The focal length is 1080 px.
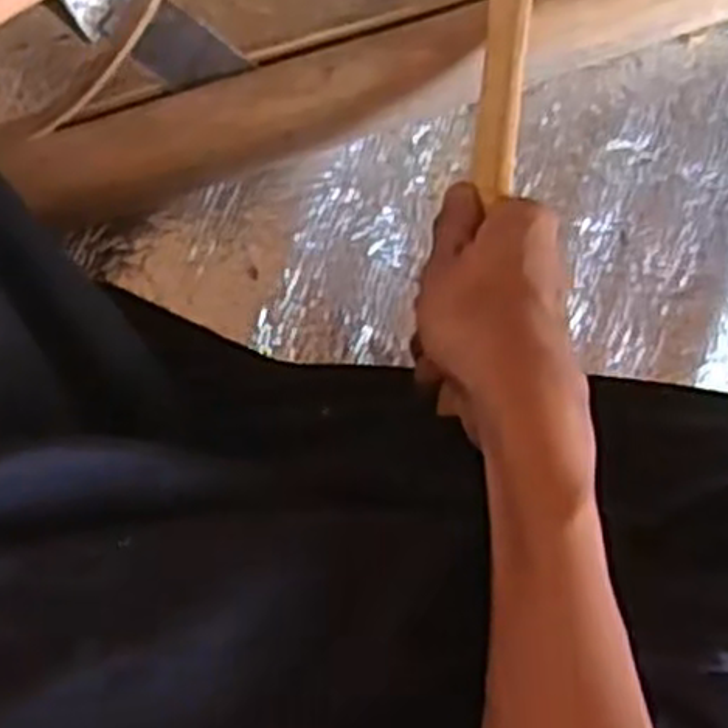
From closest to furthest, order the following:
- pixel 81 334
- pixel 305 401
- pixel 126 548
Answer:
pixel 126 548, pixel 81 334, pixel 305 401

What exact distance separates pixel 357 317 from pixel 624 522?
191mm

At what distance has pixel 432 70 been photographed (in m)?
0.545

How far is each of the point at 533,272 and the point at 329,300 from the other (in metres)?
0.147

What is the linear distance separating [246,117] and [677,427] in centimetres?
24.3

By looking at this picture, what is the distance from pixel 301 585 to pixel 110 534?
0.070 metres

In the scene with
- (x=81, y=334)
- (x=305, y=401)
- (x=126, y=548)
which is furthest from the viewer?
(x=305, y=401)

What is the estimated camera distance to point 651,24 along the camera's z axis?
607mm

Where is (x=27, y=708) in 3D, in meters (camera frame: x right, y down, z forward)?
(-0.109, 0.112, 0.335)

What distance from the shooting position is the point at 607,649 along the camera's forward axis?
377 mm

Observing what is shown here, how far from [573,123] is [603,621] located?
0.341 meters

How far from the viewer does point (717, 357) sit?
644mm

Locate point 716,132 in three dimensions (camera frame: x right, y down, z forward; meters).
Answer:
(0.197, -0.130, 0.659)

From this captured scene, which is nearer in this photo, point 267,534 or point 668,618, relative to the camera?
point 267,534

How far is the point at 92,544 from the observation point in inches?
14.03

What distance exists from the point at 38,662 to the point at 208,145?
0.273m

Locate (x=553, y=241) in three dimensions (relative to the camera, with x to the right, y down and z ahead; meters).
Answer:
(0.079, -0.052, 0.485)

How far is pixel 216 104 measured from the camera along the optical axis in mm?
514

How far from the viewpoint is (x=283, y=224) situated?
577 mm

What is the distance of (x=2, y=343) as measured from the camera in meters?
0.402

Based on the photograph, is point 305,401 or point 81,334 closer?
point 81,334

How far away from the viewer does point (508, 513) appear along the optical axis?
41.1 cm

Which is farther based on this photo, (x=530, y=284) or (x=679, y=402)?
(x=679, y=402)
